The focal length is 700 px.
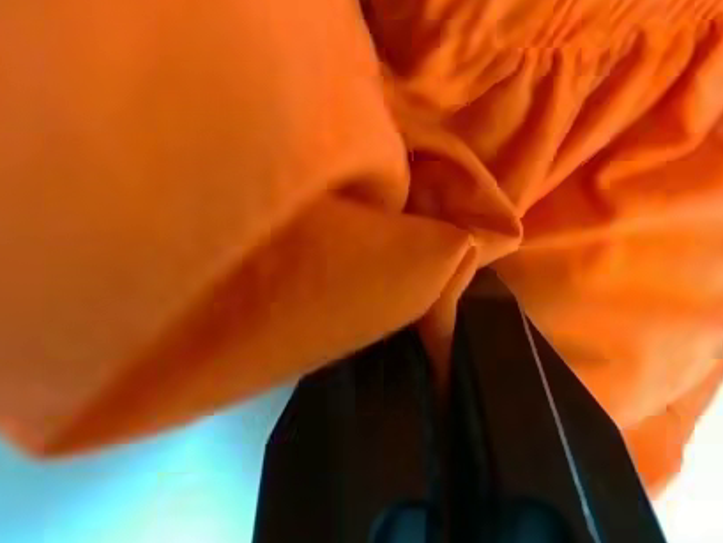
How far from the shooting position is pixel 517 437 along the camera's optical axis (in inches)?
2.44

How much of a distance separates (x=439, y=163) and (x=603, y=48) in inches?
1.19

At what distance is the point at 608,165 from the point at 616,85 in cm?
1.3

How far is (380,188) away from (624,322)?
6.2 centimetres

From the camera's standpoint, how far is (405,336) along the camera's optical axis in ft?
0.220

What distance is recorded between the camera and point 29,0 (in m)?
0.068

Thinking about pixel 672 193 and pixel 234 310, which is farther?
pixel 672 193

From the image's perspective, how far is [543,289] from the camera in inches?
3.93

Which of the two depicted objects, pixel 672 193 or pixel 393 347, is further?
pixel 672 193

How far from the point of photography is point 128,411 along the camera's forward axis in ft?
0.225

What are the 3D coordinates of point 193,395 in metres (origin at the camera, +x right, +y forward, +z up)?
(-0.016, 0.067, -0.012)

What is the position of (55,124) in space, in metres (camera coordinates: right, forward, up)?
(-0.033, 0.073, 0.016)

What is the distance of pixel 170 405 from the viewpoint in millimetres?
67

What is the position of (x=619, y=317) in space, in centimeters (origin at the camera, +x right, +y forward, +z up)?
(4.1, 11.1, -0.7)

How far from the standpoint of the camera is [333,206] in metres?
0.068

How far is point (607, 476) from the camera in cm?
6.2

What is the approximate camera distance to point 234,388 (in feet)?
0.219

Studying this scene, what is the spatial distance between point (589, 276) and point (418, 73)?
4.7 centimetres
